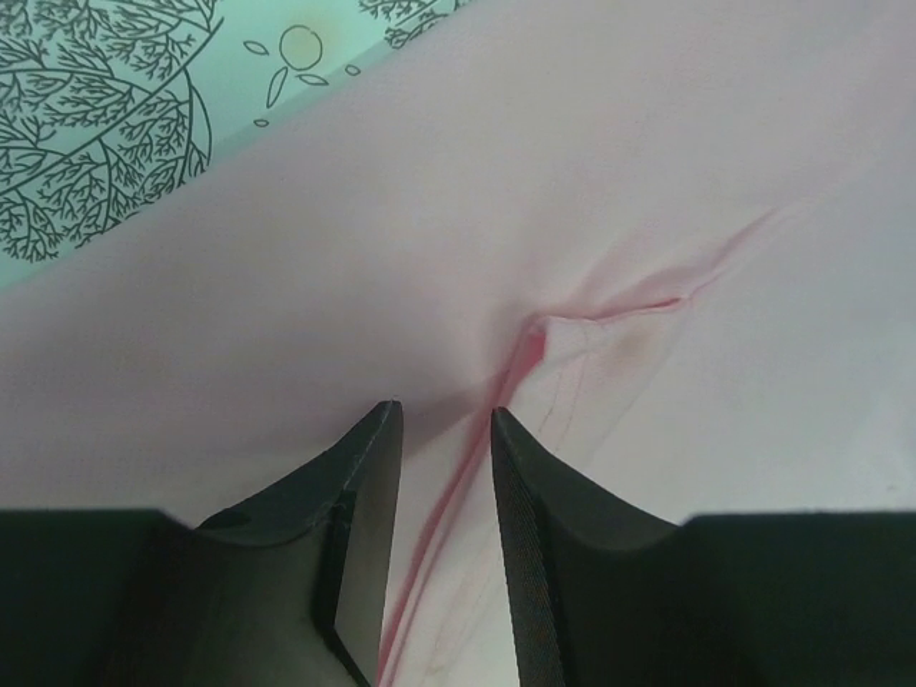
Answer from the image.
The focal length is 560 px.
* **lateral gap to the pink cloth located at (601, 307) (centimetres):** right 4.7
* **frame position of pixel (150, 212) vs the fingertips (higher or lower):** higher
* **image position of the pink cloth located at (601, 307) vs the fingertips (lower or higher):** higher
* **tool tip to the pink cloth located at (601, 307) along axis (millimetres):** 35
